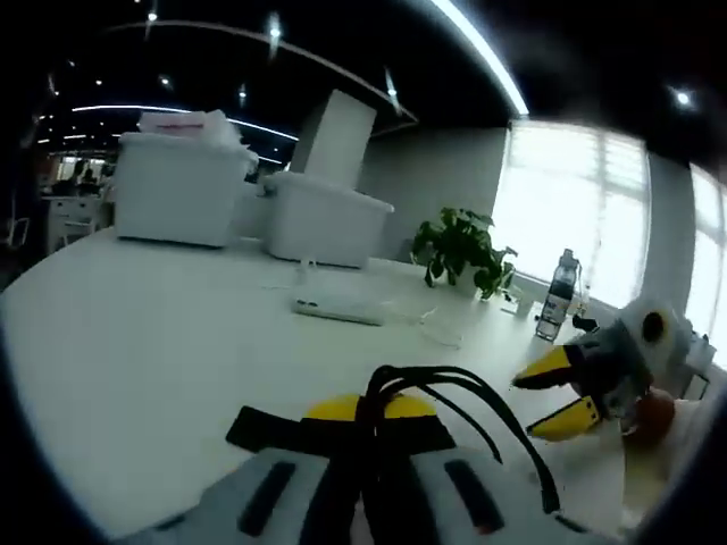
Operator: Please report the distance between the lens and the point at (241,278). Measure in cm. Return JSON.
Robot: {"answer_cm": 40.7}
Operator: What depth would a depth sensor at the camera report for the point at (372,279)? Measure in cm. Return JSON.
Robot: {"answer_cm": 70.4}
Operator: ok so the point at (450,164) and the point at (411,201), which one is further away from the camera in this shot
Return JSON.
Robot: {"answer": "point at (411,201)"}
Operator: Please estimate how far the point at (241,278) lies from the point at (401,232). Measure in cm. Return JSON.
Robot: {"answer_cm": 310.4}
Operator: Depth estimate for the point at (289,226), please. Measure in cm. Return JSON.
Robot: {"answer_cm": 62.2}
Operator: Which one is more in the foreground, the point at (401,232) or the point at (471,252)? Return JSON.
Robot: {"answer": "point at (471,252)"}
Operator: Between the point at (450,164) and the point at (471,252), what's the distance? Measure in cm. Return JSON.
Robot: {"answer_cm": 255.5}
